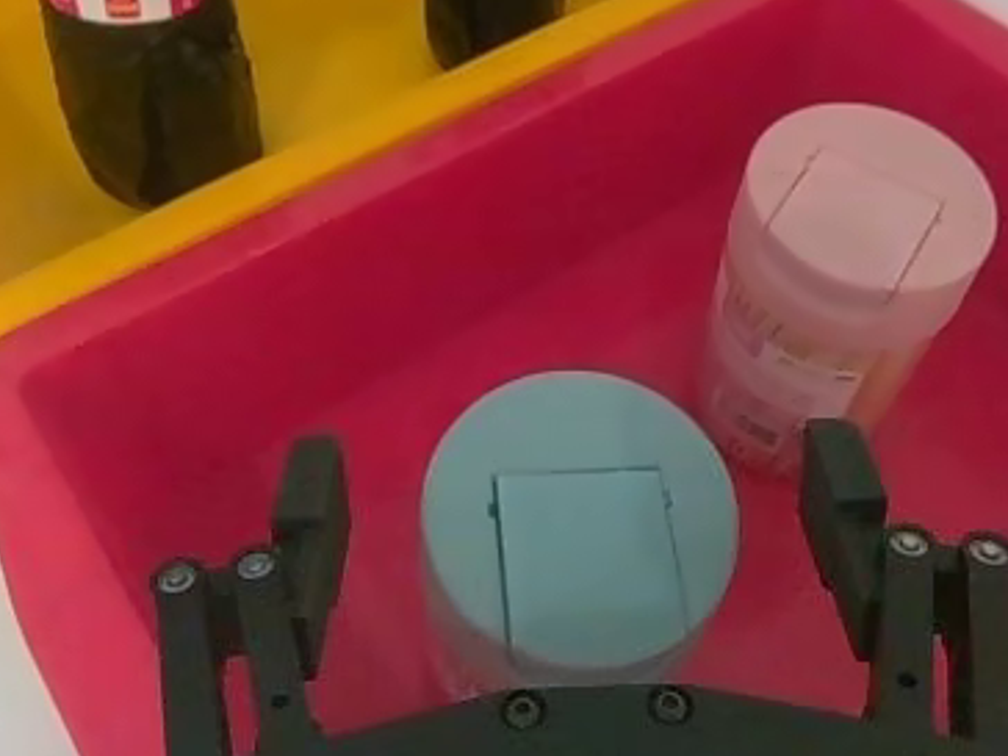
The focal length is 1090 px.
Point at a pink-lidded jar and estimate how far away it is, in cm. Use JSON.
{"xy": [846, 261], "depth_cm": 20.1}
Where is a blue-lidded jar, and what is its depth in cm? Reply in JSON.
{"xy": [580, 555], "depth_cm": 16.0}
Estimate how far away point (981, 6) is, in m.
0.274
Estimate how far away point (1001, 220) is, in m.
0.274
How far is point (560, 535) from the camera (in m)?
0.162
